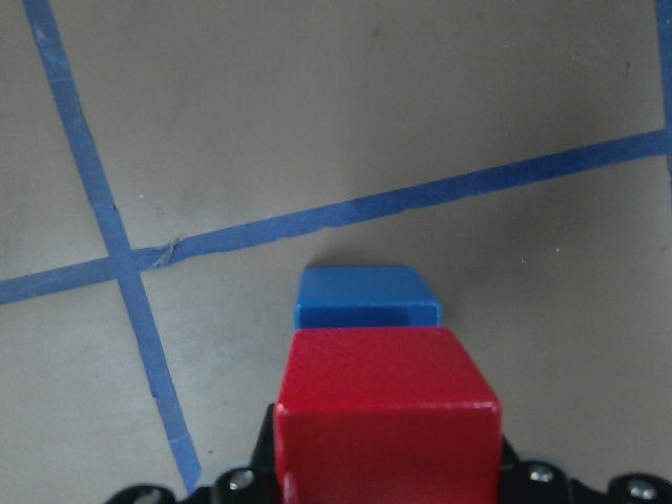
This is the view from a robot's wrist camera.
3D dist the red block @ (383,415) to the surface at (623,274) (mm): 152
the blue block @ (362,297) depth (mm): 167
the red block @ (383,415) depth value (mm): 113
the surface at (510,345) distance from viewpoint (mm): 217
the surface at (257,150) depth value (mm): 196
